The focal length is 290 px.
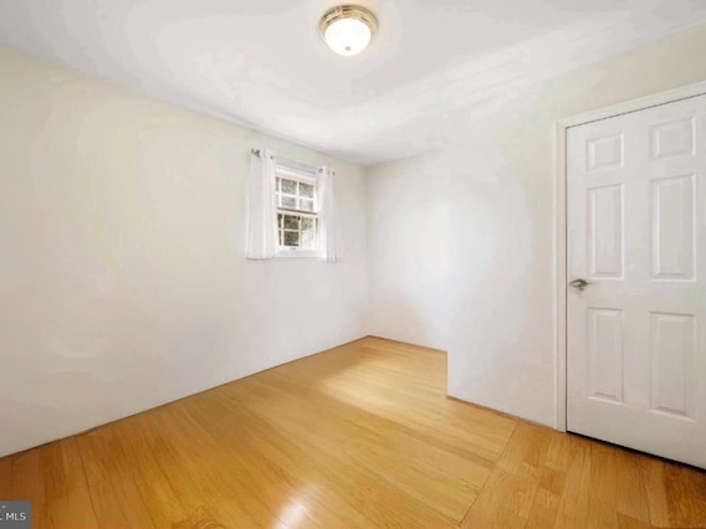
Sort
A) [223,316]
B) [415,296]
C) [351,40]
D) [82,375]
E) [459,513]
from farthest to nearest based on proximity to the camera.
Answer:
[415,296], [223,316], [82,375], [351,40], [459,513]

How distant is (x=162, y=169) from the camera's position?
2.31m

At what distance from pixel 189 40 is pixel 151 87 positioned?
2.32 ft

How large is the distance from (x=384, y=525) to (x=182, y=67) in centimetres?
294

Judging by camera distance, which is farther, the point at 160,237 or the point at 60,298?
the point at 160,237

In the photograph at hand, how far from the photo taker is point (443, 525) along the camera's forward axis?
4.21 feet

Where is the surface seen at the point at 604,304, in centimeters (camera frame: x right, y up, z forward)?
(157, -26, 187)

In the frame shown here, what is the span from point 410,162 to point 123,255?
3366 millimetres

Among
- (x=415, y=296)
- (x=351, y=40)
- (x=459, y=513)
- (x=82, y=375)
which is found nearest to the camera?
(x=459, y=513)

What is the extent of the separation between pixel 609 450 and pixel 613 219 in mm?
1413

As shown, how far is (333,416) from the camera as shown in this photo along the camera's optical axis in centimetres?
217

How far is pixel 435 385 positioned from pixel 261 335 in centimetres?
181

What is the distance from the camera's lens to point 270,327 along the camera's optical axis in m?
3.10

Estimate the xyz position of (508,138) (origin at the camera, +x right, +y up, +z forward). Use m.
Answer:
(1.15, 0.94, 2.18)

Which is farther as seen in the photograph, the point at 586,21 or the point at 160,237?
the point at 160,237

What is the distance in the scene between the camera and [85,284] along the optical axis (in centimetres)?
195

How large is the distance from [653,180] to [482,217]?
3.04 ft

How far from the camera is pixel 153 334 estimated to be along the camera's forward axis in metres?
2.27

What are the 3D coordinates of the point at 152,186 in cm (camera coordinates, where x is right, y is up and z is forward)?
(-163, 63, 226)

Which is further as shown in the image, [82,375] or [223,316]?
[223,316]

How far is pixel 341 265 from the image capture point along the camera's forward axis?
395 centimetres

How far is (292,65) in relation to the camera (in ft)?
6.49

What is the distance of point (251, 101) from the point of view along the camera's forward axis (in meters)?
2.41
